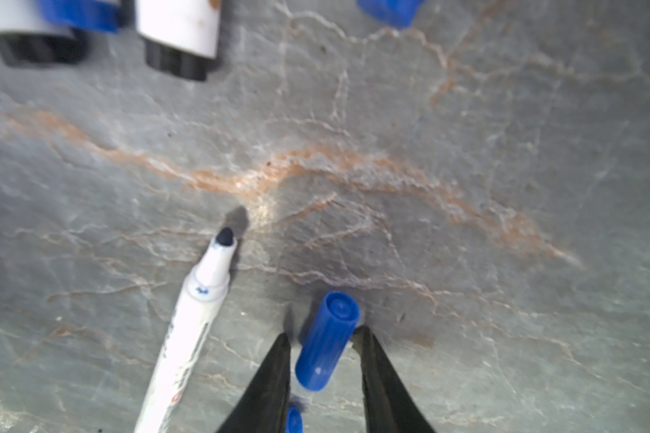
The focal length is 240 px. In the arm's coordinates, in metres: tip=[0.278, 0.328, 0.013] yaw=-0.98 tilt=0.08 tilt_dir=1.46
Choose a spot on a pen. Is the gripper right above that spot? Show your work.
Pen: at (204, 286)
Where the gripper would land: (323, 347)
Gap right in the picture ≈ -0.035 m
Gap up in the picture ≈ 0.034 m
Picture right, in the arm's axes = (cos(yaw), sin(yaw)) = (cos(-0.98), sin(-0.98)) = (0.557, -0.830)
Picture up, in the arm's axes = (-sin(yaw), cos(yaw)) = (0.830, 0.557)
Move = gap right · picture right + gap up · picture up = -0.035 · (0.557, -0.830) + 0.034 · (0.830, 0.557) = (0.009, 0.048) m
New position = tip + move = (0.278, 0.328) + (0.009, 0.048) = (0.287, 0.376) m
Distance to move = √(0.009² + 0.048²) = 0.049 m
Lined up (within 0.02 m)? 0.049 ≥ 0.02, so no
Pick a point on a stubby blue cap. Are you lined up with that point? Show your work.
Stubby blue cap: at (84, 14)
Where the gripper would land: (323, 347)
Gap right in the picture ≈ -0.047 m
Gap up in the picture ≈ 0.098 m
Picture right, in the arm's axes = (cos(yaw), sin(yaw)) = (cos(-0.98), sin(-0.98)) = (0.557, -0.830)
Picture up, in the arm's axes = (-sin(yaw), cos(yaw)) = (0.830, 0.557)
Move = gap right · picture right + gap up · picture up = -0.047 · (0.557, -0.830) + 0.098 · (0.830, 0.557) = (0.055, 0.094) m
New position = tip + move = (0.278, 0.328) + (0.055, 0.094) = (0.333, 0.422) m
Distance to move = √(0.055² + 0.094²) = 0.109 m
Lined up (within 0.02 m)? 0.109 ≥ 0.02, so no
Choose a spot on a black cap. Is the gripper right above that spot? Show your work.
Black cap: at (166, 59)
Where the gripper would land: (323, 347)
Gap right in the picture ≈ -0.032 m
Gap up in the picture ≈ 0.090 m
Picture right, in the arm's axes = (cos(yaw), sin(yaw)) = (cos(-0.98), sin(-0.98)) = (0.557, -0.830)
Picture up, in the arm's axes = (-sin(yaw), cos(yaw)) = (0.830, 0.557)
Move = gap right · picture right + gap up · picture up = -0.032 · (0.557, -0.830) + 0.090 · (0.830, 0.557) = (0.057, 0.077) m
New position = tip + move = (0.278, 0.328) + (0.057, 0.077) = (0.335, 0.405) m
Distance to move = √(0.057² + 0.077²) = 0.096 m
Lined up (within 0.02 m)? 0.096 ≥ 0.02, so no
